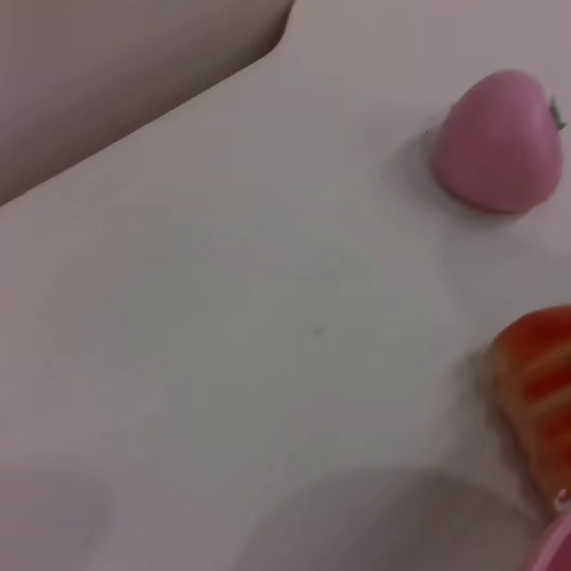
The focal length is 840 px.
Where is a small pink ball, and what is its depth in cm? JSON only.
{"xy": [499, 142], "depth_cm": 39.1}
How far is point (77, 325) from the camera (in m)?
0.348
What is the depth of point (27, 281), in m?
0.356
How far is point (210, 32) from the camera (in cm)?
44.5
